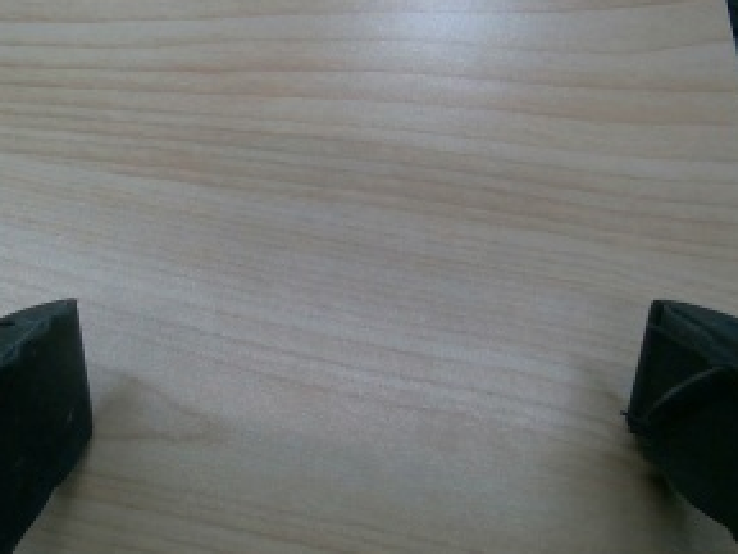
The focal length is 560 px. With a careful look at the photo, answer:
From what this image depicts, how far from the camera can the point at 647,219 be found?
0.124m

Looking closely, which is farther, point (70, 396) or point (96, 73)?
point (96, 73)

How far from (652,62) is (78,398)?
14.9cm

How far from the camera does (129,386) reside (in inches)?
3.80

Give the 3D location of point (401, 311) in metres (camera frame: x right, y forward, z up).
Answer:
(0.006, 0.108, -0.007)

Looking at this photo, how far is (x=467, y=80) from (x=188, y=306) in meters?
0.085

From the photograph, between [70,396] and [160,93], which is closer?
[70,396]

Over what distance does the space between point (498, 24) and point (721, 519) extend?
119mm

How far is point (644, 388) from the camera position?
8.7cm

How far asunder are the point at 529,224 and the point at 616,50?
0.194ft

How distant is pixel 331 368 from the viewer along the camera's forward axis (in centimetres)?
10.2

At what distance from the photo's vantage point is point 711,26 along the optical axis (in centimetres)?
15.2

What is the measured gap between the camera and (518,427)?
0.101m

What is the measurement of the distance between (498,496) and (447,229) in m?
0.052

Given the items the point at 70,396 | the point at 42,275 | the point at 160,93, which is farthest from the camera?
the point at 160,93

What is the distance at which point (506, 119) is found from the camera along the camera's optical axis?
0.132 metres

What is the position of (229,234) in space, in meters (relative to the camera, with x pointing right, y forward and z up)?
(-0.029, 0.112, 0.009)

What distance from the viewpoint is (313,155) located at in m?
0.122

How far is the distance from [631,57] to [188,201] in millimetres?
113

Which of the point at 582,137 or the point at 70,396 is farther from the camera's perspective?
the point at 582,137

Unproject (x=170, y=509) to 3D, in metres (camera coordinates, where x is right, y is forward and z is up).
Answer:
(-0.033, 0.088, -0.039)

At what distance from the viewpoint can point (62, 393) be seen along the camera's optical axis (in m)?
0.075

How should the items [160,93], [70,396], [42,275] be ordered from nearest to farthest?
[70,396], [42,275], [160,93]
